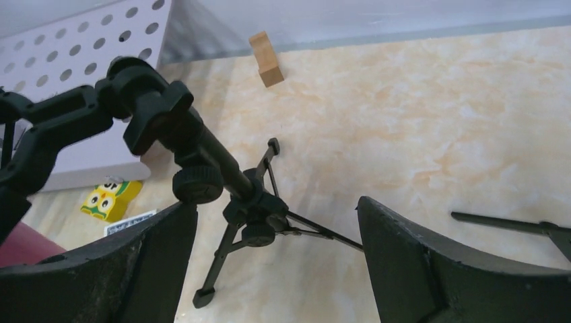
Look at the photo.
When the yellow toy seen at [106, 203] is pulled away from the brown block seen at [270, 73], which side of the yellow toy seen at [106, 203] goes first, left or right? Answer in JSON.
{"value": "left"}
Moving a pointer leftward across the image, is the brown block seen at [270, 73] reached after the yellow toy seen at [106, 203]? Answer in JSON.
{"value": "no"}
